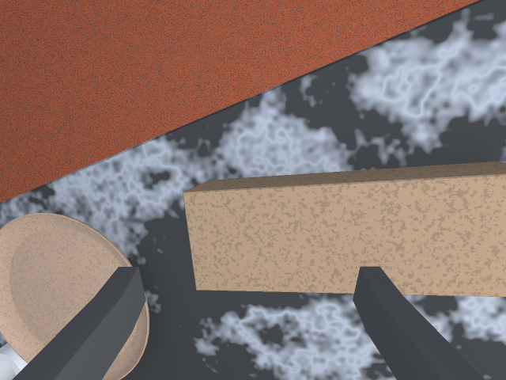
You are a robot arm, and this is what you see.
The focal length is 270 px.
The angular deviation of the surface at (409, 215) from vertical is 90°.
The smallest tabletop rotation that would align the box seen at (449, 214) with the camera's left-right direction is 5°.
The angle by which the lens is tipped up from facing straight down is 16°.
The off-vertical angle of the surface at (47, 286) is 90°.
